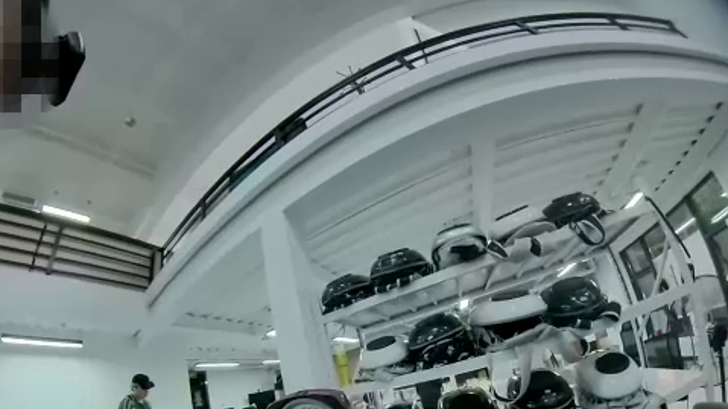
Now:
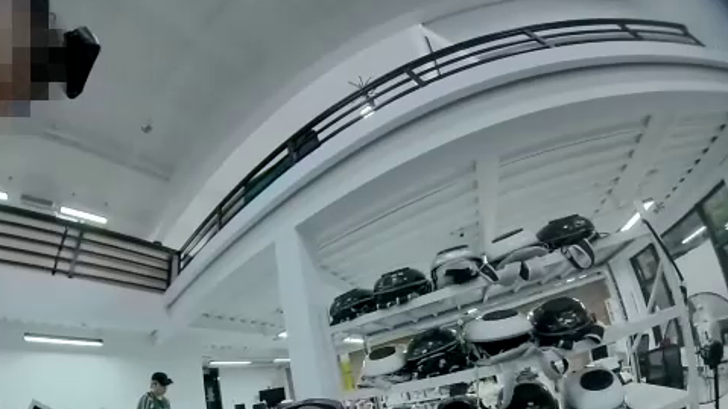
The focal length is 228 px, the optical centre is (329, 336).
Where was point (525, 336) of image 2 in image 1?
[537, 318]
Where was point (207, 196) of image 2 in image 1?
[191, 192]
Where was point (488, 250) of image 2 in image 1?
[491, 229]
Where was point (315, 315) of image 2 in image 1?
[306, 304]
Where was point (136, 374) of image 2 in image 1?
[117, 377]
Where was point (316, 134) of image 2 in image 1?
[304, 121]
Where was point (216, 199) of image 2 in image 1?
[200, 192]
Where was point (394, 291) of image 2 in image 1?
[393, 272]
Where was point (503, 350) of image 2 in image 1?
[518, 332]
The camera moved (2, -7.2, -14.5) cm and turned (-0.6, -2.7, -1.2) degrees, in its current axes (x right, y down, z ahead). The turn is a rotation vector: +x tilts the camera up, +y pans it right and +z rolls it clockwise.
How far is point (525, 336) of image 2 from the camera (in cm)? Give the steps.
Match in image 1: (537, 318)
Lens distortion: too large to triangulate
Depth by eye ≈ 88.6 cm
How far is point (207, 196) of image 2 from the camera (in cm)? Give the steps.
Match in image 1: (191, 192)
Lens distortion: too large to triangulate
Depth by eye ≈ 363.5 cm
